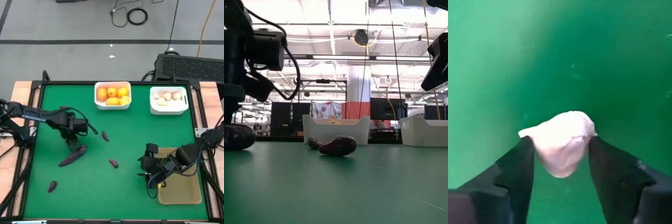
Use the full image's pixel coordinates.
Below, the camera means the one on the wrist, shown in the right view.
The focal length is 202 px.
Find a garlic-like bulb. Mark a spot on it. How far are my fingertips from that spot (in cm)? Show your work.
Where the fingertips would meet: at (559, 149), depth ≈ 11.0 cm
Garlic-like bulb: at (559, 142), depth ≈ 10.0 cm
Ahead = object depth − fingertip depth = 10.0 − 11.0 = -1.0 cm
Right of the fingertips ≈ -0.1 cm
Down from the fingertips ≈ -0.5 cm
Straight-line distance = √(ahead² + right² + down²) = √((-1.0)² + (-0.1)² + (-0.5)²) = 1.1 cm
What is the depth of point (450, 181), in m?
0.139
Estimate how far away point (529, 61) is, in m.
0.107
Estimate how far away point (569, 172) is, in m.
0.105
